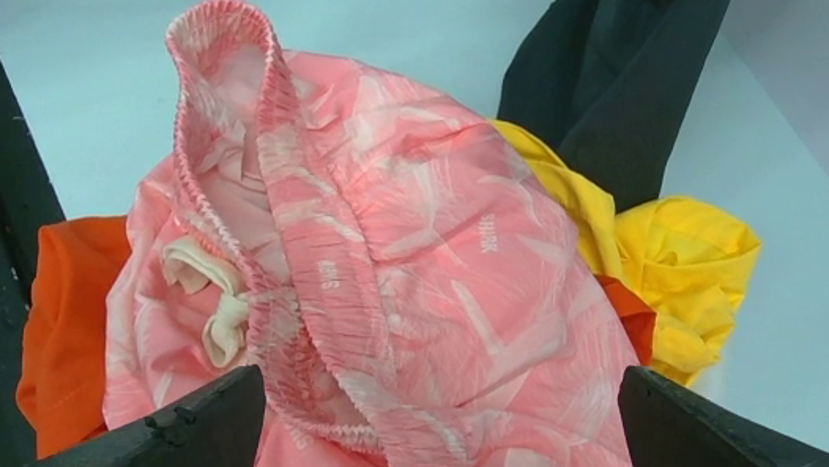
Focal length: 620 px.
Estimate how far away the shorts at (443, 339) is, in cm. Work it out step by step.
Real span ≈ 26.5 cm
Edge pixels: (106, 339), (629, 339)
Apparent span = 629 − 106 = 523 px
Distance = focal length × real span / apparent span = 620 × 26.5 / 523 = 31.4 cm
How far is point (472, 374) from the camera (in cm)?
30.4
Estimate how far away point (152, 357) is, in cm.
26.4
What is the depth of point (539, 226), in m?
0.328
